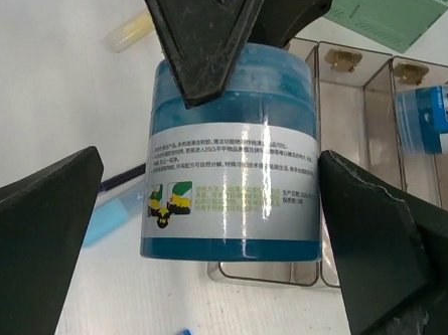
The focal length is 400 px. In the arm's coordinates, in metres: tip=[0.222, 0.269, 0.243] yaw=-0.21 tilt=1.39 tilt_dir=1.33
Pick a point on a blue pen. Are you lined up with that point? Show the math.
Blue pen: pixel (116, 212)
Going straight down, the gripper lands at: (167, 255)
Offset right in the image ≈ -0.046 m
Offset up in the image ≈ 0.030 m
Image right, in the arm's axes = (cos(yaw), sin(yaw)) = (cos(-0.21), sin(-0.21)) = (0.978, -0.208)
Image up, in the arm's axes = (-sin(yaw), cos(yaw)) = (0.208, 0.978)
Move = offset right × image right + offset up × image up = -0.046 × (0.978, -0.208) + 0.030 × (0.208, 0.978) = (-0.039, 0.039) m
Target = tip + move = (0.222, 0.269) + (-0.039, 0.039) = (0.183, 0.308) m
Length of the move = √((-0.039)² + 0.039²) = 0.055 m
Lined up (within 0.02 m)? 0.055 ≥ 0.02, so no
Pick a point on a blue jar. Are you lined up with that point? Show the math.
Blue jar: pixel (232, 184)
Going straight down, the gripper lands at: (167, 255)
Offset right in the image ≈ 0.003 m
Offset up in the image ≈ -0.019 m, after correcting for the viewing angle (in raw pixels, the point is above the landing spot)
Image right, in the arm's axes = (cos(yaw), sin(yaw)) = (cos(-0.21), sin(-0.21)) = (0.978, -0.208)
Image up, in the arm's axes = (-sin(yaw), cos(yaw)) = (0.208, 0.978)
Move = offset right × image right + offset up × image up = 0.003 × (0.978, -0.208) + (-0.019) × (0.208, 0.978) = (-0.001, -0.019) m
Target = tip + move = (0.222, 0.269) + (-0.001, -0.019) = (0.221, 0.250) m
Length of the move = √((-0.001)² + (-0.019)²) = 0.019 m
Lined up (within 0.02 m)? 0.019 < 0.02, so yes
